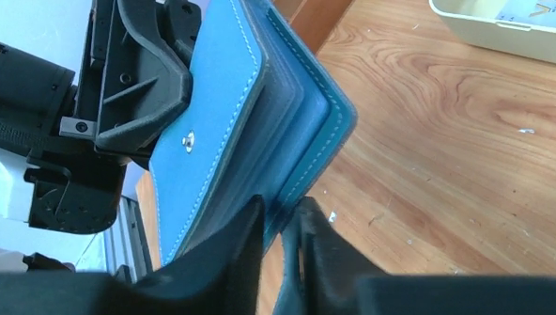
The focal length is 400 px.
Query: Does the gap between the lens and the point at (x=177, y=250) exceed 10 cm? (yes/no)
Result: yes
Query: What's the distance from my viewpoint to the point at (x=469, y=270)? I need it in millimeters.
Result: 233
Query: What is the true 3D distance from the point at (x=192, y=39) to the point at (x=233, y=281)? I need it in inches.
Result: 7
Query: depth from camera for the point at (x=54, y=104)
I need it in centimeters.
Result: 29
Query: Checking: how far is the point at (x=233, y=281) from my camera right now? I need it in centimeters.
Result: 8
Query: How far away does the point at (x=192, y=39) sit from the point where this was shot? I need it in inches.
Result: 9
